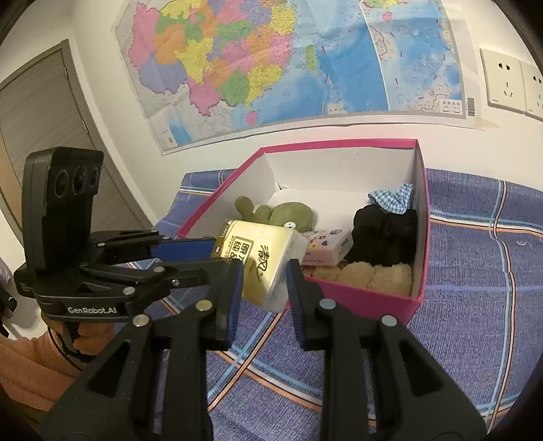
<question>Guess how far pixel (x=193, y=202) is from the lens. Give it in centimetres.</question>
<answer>about 59.0 cm</answer>
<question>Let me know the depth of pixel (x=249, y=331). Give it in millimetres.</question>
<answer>about 236 mm</answer>
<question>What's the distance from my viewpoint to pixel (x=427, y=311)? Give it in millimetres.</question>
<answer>about 165 mm</answer>
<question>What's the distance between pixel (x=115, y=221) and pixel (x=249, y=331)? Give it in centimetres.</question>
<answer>about 133.5 cm</answer>
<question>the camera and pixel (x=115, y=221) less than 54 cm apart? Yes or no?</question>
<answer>no</answer>
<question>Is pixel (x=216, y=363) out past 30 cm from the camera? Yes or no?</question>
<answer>no</answer>
